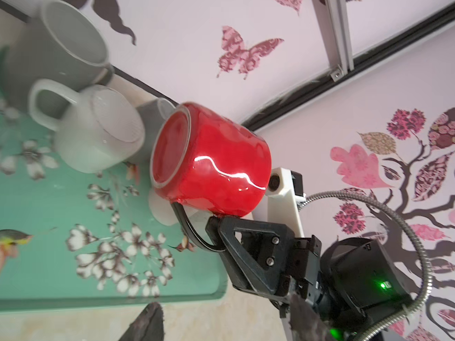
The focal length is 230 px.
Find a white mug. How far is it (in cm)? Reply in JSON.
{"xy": [97, 136], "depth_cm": 27.9}
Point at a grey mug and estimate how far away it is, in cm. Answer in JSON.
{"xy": [57, 45], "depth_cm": 24.1}
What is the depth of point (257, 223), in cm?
24.1
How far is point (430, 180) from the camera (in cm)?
61.0
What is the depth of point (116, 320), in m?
0.31
